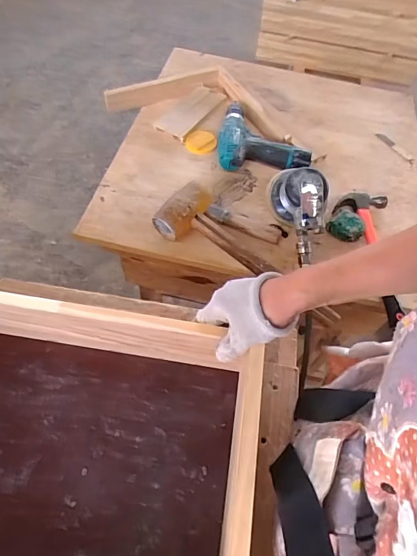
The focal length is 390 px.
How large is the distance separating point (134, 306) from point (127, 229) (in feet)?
0.58

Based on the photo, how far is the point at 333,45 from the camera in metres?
1.48

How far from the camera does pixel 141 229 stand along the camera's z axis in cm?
68.2

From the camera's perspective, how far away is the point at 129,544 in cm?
42.9

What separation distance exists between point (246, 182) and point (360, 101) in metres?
0.46

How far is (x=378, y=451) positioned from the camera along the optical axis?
8.66 inches

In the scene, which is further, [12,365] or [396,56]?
[396,56]

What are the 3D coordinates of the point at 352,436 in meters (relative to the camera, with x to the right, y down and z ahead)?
(0.119, 0.129, 0.330)

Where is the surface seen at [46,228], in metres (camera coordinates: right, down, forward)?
(-0.632, -0.202, 1.518)

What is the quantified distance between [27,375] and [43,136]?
60.65 inches

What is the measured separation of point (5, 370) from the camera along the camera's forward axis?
511 millimetres

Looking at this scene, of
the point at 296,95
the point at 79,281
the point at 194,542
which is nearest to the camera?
the point at 194,542

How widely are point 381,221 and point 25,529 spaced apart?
705mm

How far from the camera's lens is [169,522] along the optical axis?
1.440 feet

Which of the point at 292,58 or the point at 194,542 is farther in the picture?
the point at 292,58

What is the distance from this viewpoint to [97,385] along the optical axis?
505mm

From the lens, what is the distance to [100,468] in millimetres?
461

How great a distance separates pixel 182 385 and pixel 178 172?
413mm

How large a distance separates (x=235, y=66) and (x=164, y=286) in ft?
2.06

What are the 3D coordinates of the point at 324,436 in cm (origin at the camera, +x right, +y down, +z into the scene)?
(10.2, 13.6, 35.0)

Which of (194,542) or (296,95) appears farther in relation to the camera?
(296,95)

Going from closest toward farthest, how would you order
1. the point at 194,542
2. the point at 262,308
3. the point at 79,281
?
the point at 262,308 < the point at 194,542 < the point at 79,281

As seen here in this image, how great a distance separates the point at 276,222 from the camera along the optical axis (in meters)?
0.70
